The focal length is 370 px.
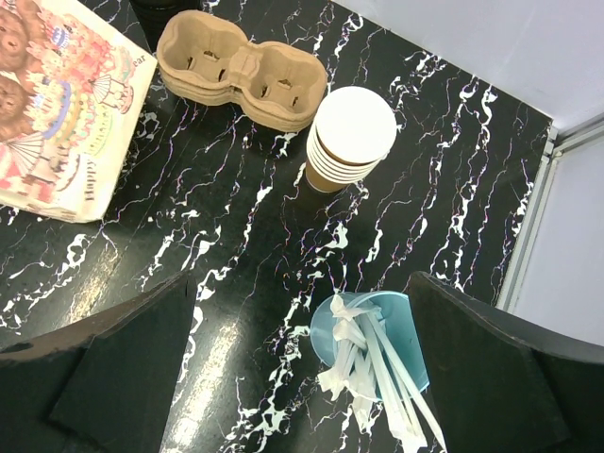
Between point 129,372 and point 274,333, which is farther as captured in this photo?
point 274,333

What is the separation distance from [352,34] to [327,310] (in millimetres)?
438

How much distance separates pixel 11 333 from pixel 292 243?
1.190 ft

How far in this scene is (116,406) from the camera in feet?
0.284

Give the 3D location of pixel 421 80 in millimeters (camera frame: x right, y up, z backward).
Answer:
(189, 244, -600)

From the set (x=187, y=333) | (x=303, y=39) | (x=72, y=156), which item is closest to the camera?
(x=187, y=333)

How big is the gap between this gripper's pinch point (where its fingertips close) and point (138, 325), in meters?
0.067

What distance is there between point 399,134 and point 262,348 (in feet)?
1.240

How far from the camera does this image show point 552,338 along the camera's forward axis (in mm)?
82

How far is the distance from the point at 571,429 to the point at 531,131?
67.9 centimetres

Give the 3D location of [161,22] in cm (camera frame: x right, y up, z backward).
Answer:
(-19.0, 27.5, -48.3)

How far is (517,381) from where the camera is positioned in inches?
2.92

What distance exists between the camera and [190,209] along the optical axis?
0.505 meters

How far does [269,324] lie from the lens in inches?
19.49

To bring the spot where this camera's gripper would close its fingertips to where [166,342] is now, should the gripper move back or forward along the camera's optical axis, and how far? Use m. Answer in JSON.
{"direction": "back", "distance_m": 0.032}

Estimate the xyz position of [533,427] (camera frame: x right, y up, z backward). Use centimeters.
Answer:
(4.4, -3.8, -7.0)

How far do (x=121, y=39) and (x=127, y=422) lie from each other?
453mm

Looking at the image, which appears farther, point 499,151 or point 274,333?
point 499,151

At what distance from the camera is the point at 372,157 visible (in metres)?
0.392

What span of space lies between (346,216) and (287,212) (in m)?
0.087

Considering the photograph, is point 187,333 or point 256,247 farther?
point 256,247

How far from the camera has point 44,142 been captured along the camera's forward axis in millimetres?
361

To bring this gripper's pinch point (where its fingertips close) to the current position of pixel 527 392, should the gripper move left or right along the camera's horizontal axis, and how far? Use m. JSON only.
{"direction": "right", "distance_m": 0.045}

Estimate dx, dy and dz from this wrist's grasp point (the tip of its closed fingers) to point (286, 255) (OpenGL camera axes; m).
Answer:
(-0.025, -0.015, -0.366)

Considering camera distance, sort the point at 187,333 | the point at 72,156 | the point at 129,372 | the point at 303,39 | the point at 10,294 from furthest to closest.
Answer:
the point at 303,39 → the point at 10,294 → the point at 72,156 → the point at 187,333 → the point at 129,372

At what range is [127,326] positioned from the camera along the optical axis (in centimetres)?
9.2

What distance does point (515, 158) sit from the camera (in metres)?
0.603
